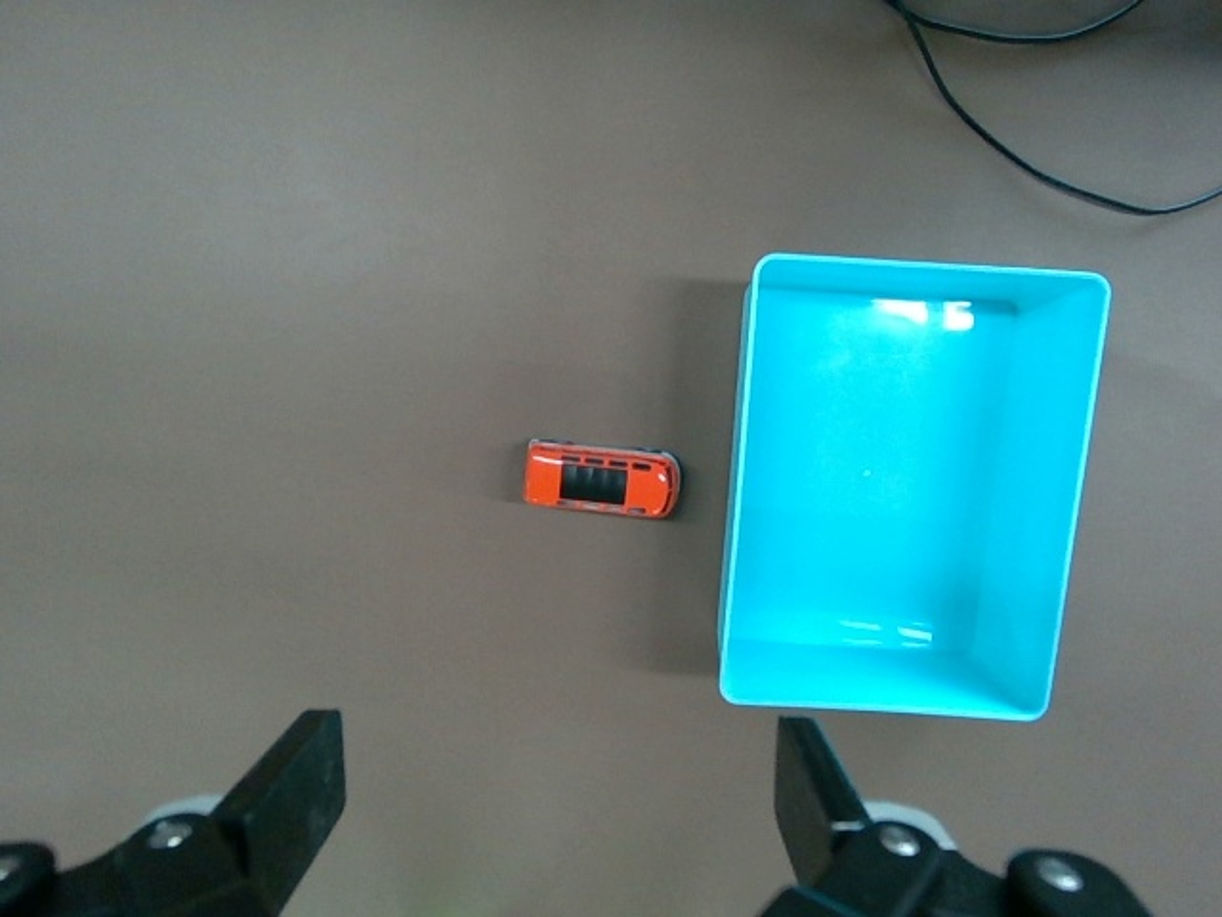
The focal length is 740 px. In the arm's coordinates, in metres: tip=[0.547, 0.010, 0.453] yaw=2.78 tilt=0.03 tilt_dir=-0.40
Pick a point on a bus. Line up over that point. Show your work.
Bus: pixel (602, 480)
Where the gripper would land: (612, 479)
Gap right in the picture: about -0.008 m
Gap up in the picture: about -0.001 m
Picture right, in the arm's axes = (cos(yaw), sin(yaw)) = (cos(2.78), sin(2.78)) = (-0.935, 0.354)
Picture up, in the arm's axes = (-sin(yaw), cos(yaw)) = (-0.354, -0.935)
Move = gap right * picture right + gap up * picture up = -0.008 * (-0.935, 0.354) + (-0.001) * (-0.354, -0.935) = (0.008, -0.002) m
Target = tip + move = (0.547, 0.010) + (0.008, -0.002) = (0.555, 0.008) m
Distance to move = sqrt(0.008^2 + (-0.002)^2) = 0.008 m
Already lined up (within 0.02 m)? 0.008 < 0.02, so yes
